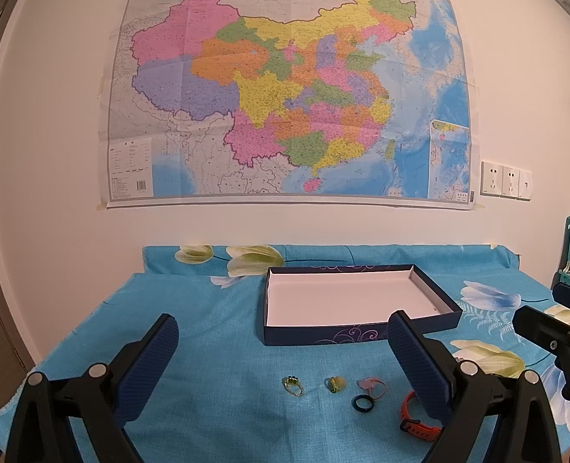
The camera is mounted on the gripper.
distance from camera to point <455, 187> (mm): 534
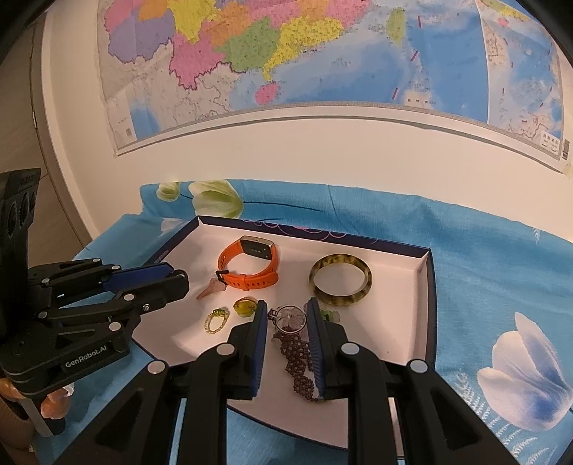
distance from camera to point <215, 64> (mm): 256
